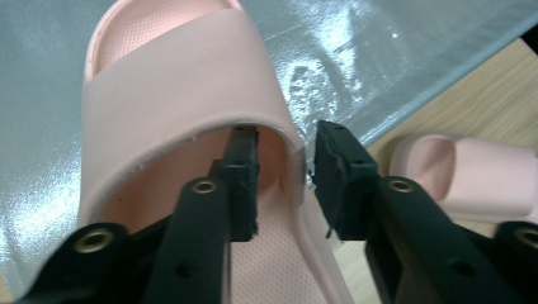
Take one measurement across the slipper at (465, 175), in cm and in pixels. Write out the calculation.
Real size ≈ 9.6 cm
Edges: (461, 217), (469, 138)
Size in pixels = √((469 − 461)² + (217 − 138)²) = 79 px
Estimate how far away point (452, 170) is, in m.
0.31
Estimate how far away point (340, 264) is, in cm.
33.0
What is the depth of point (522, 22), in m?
0.19
